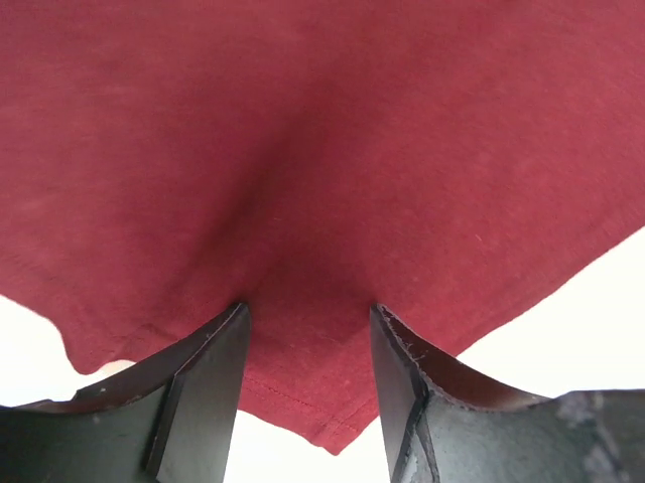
(1) quick check: the maroon t-shirt at x=323, y=151 or pixel x=325, y=364 closer to cam?
Solution: the maroon t-shirt at x=323, y=151
(2) quick check: pixel x=308, y=393 or pixel x=102, y=85 closer to cam?
Solution: pixel x=102, y=85
(3) quick check: pixel x=20, y=393 or pixel x=270, y=443 closer to cam?
Solution: pixel x=20, y=393
(4) quick check: pixel x=595, y=357 or pixel x=195, y=206 closer to cam?
Solution: pixel x=195, y=206
(5) For the log: distance between the maroon t-shirt at x=323, y=151 and pixel x=270, y=443? Give it in mm.
Solution: 152 mm
